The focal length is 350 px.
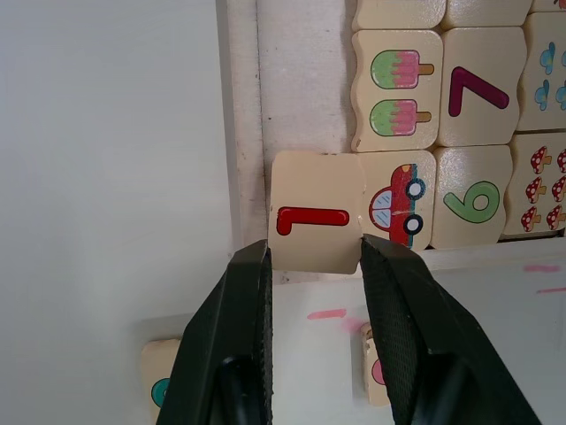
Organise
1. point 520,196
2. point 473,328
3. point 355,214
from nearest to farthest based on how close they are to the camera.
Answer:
point 473,328 → point 355,214 → point 520,196

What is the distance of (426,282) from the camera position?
7.2 cm

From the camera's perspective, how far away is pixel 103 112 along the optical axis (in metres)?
0.098

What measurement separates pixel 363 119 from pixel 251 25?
0.043m

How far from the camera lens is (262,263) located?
8.1 centimetres

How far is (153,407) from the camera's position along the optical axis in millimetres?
122

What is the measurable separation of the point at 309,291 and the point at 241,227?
3.4 centimetres

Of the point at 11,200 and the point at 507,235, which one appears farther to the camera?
the point at 507,235

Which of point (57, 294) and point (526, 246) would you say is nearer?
point (57, 294)

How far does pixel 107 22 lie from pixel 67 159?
0.131ft

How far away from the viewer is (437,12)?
102mm

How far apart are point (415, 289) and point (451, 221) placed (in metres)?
0.062

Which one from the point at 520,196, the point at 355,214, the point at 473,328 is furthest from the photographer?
the point at 520,196

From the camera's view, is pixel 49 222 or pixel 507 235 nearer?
pixel 49 222

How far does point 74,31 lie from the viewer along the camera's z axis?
0.092m

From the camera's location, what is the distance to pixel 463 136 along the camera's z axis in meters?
0.114

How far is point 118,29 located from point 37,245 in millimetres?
68

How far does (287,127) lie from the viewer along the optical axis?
106mm

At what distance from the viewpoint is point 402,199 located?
0.379 ft

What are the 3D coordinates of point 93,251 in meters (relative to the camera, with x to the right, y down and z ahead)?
(-0.060, 0.012, 0.108)

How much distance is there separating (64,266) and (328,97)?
97 mm

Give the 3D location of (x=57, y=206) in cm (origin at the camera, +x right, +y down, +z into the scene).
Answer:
(-6.8, -0.1, 10.3)

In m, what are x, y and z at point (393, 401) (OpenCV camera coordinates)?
(0.024, 0.042, 0.075)
